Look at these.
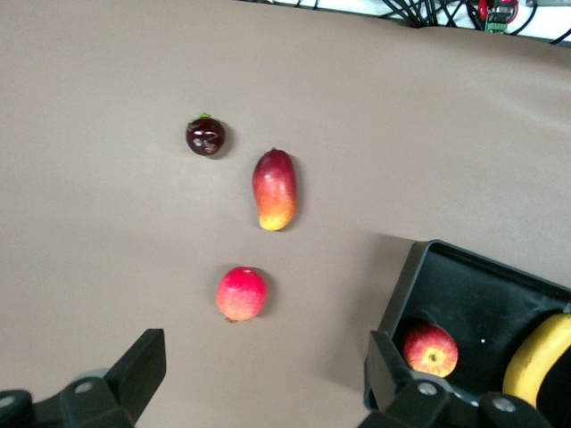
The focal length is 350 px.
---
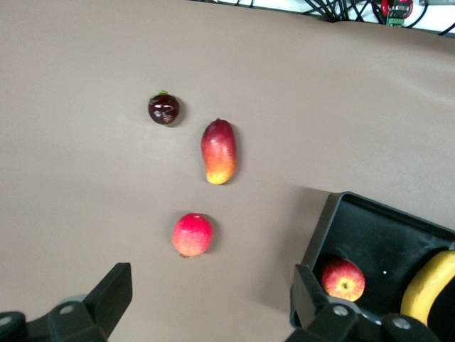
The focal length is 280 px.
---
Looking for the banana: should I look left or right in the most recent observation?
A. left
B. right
B
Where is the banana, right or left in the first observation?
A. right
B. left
A
